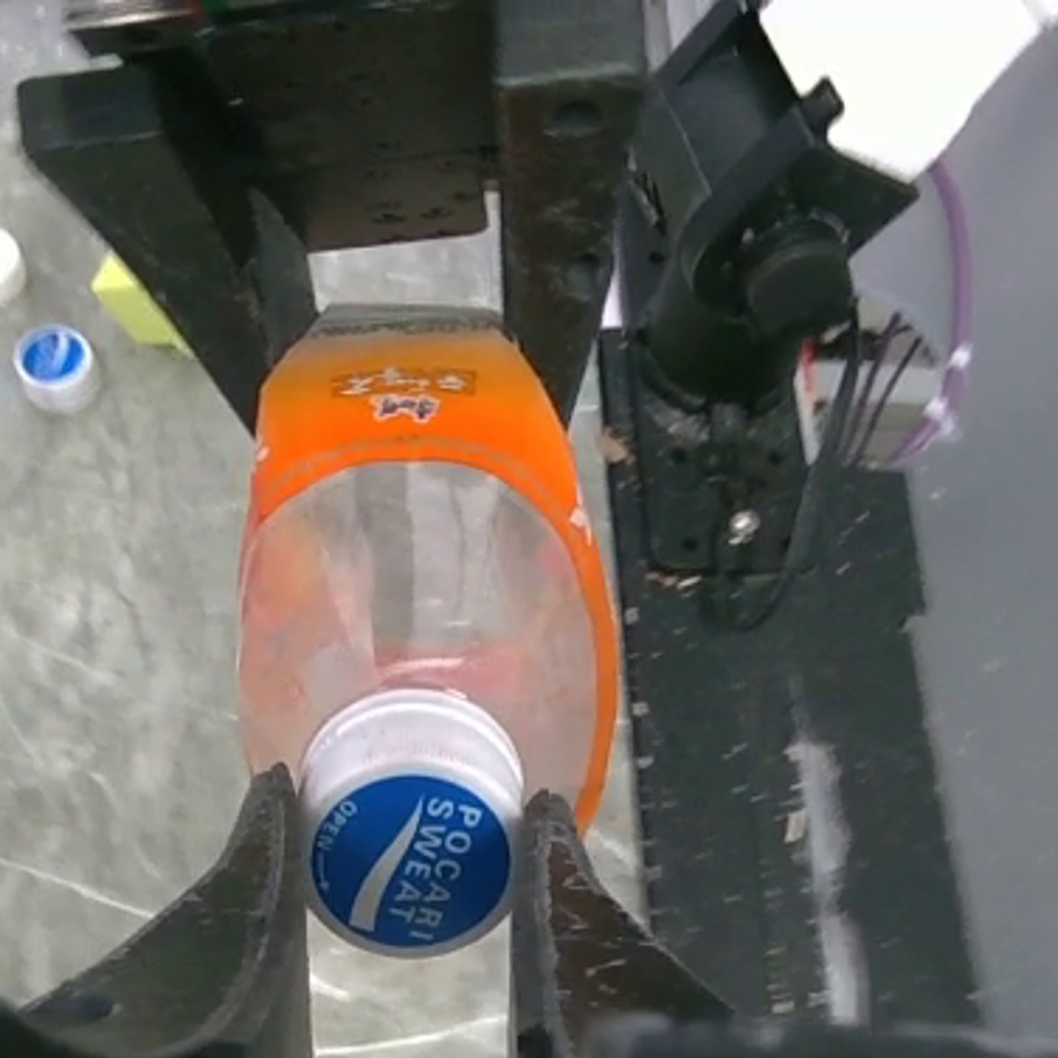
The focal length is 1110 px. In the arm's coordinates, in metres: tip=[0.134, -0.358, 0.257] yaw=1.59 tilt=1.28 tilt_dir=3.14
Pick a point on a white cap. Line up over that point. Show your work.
White cap: pixel (409, 775)
Where the gripper would land: (439, 813)
Error right in the picture: about -0.004 m
Error up in the picture: about 0.000 m
Picture right, in the arm's axes = (cos(yaw), sin(yaw)) = (cos(1.59), sin(1.59)) = (-0.019, 1.000)
Picture up, in the arm's axes = (-sin(yaw), cos(yaw)) = (-1.000, -0.019)
Move = error right * picture right + error up * picture up = -0.004 * (-0.019, 1.000) + 0.000 * (-1.000, -0.019) = (0.000, -0.004) m
Target = tip + move = (0.134, -0.358) + (0.000, -0.004) = (0.134, -0.362) m
Distance to move = sqrt(0.000^2 + (-0.004)^2) = 0.004 m
Lined up before moving (within 0.02 m)? 0.004 < 0.02, so yes
